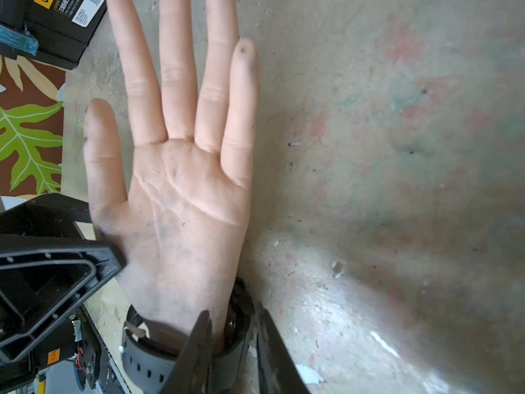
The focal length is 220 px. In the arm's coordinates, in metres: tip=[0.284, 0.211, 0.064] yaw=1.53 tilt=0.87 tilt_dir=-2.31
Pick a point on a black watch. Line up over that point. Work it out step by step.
Black watch: at (148, 360)
Going straight down, the gripper lands at: (293, 288)
Offset right in the image ≈ -0.040 m
Offset up in the image ≈ -0.024 m
Image right, in the arm's axes = (cos(yaw), sin(yaw)) = (cos(1.53), sin(1.53)) = (0.041, 0.999)
Image up, in the arm's axes = (-sin(yaw), cos(yaw)) = (-0.999, 0.041)
Move = offset right * image right + offset up * image up = -0.040 * (0.041, 0.999) + (-0.024) * (-0.999, 0.041) = (0.022, -0.041) m
Goal = tip + move = (0.284, 0.211) + (0.022, -0.041) = (0.306, 0.170) m
Distance to move = sqrt(0.022^2 + (-0.041)^2) = 0.047 m
Lined up before the move (within 0.02 m)? 0.047 >= 0.02, so no
